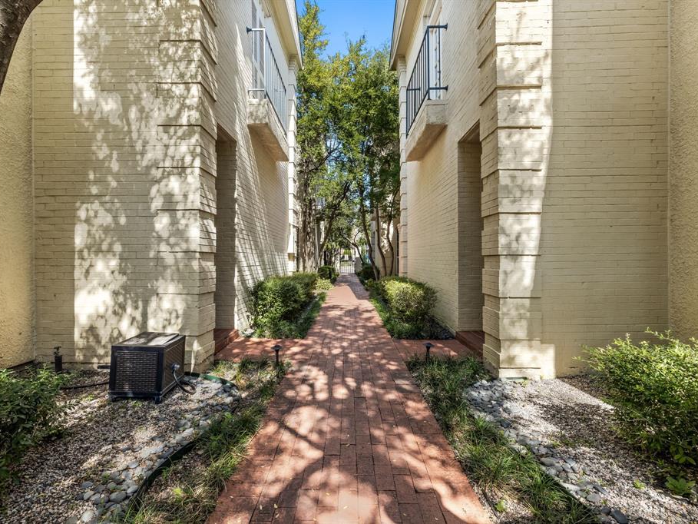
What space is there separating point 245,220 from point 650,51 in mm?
6953

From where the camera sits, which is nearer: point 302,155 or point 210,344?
point 210,344

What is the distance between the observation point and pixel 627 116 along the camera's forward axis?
4544mm

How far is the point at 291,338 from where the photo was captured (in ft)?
22.2

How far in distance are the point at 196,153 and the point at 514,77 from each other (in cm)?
435

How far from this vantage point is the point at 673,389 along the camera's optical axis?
2.64 metres

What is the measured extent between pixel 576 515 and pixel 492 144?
13.6 ft

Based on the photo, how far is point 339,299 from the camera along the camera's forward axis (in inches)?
519

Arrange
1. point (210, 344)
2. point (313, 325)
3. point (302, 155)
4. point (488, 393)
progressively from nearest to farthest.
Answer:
point (488, 393) → point (210, 344) → point (313, 325) → point (302, 155)

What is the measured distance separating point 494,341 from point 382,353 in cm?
186

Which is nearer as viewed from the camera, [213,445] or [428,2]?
[213,445]

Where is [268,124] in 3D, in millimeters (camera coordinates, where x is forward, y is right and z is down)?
(7413, -1769, -3004)

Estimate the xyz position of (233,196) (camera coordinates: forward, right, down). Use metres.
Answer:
(6.52, -2.24, -1.26)

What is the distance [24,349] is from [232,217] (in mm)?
3564

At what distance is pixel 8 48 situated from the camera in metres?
1.67

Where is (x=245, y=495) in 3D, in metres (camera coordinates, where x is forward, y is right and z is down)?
(2.49, -0.76, 1.71)

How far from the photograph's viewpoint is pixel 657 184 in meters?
4.55

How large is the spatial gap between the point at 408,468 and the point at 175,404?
8.66 feet

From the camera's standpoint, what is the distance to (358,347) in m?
6.27

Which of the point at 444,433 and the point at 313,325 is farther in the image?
the point at 313,325

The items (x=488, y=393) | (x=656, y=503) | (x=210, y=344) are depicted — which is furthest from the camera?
(x=210, y=344)

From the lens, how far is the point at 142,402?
12.6ft

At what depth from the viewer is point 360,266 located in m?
32.7
